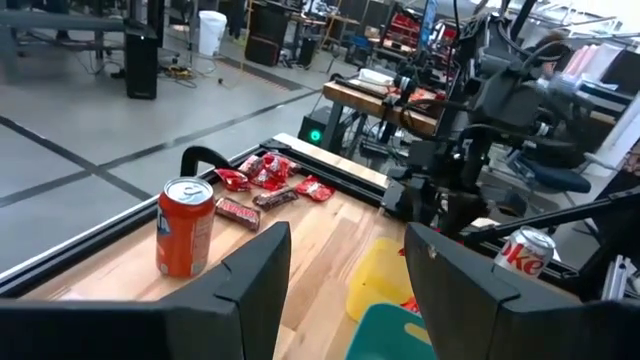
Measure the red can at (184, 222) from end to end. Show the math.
Real span ≈ 13.0 cm
Edge pixels: (177, 277), (190, 177)
Span in pixels = sqrt((190 - 177)^2 + (277 - 177)^2) = 101 px
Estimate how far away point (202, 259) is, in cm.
42.4
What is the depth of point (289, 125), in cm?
358.1
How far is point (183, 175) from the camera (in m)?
0.671
